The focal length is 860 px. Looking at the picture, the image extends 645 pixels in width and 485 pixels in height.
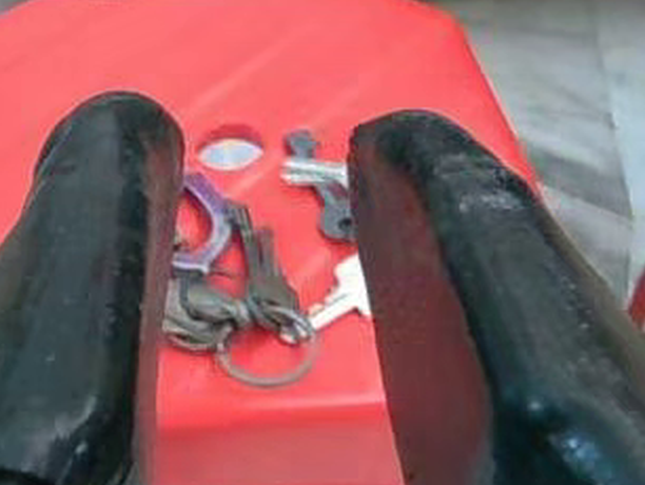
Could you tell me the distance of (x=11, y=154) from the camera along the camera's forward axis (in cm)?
35.6

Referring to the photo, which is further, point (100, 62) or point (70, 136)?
point (100, 62)

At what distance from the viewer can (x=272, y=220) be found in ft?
1.11

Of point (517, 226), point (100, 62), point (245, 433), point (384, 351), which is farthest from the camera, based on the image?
point (100, 62)

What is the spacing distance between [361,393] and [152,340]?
0.23m

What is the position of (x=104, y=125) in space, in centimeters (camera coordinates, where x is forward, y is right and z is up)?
(7.8, -2.1, 1.1)

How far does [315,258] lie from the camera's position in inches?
12.91

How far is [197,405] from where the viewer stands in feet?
0.94

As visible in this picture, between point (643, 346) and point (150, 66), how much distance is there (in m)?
0.36

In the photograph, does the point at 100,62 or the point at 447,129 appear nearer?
the point at 447,129

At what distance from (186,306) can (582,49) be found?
100.9 cm

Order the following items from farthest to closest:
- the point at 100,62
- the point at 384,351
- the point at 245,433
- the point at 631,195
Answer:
the point at 631,195 > the point at 100,62 > the point at 245,433 > the point at 384,351

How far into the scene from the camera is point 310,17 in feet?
1.44

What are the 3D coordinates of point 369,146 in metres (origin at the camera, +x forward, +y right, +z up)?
(0.095, 0.005, 0.011)

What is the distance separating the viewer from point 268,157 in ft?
1.19

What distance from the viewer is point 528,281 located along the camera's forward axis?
0.218 ft

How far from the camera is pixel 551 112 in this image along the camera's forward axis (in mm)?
1090

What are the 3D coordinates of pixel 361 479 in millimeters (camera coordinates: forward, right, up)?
(317, 13, -84)

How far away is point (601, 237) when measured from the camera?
957mm

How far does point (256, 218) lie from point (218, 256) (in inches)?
1.10

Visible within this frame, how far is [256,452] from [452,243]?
0.781ft

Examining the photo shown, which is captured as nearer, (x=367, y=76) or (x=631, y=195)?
(x=367, y=76)

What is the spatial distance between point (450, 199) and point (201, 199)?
269mm
